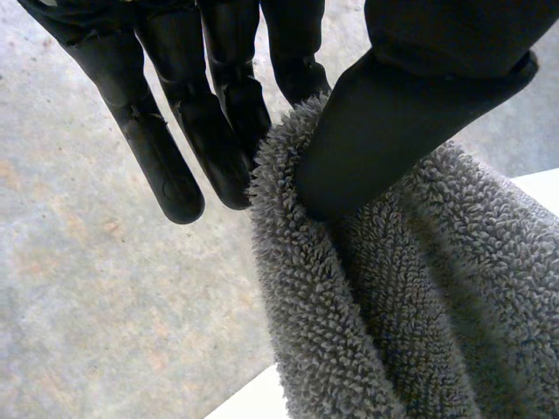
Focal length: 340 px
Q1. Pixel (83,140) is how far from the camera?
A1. About 647 mm from the camera.

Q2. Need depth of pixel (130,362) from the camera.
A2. I'd say 633 mm.

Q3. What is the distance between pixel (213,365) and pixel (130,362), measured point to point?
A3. Estimated: 154 mm.

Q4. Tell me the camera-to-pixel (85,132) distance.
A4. About 649 mm from the camera.

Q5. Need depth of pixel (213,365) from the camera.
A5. It's 677 mm away.

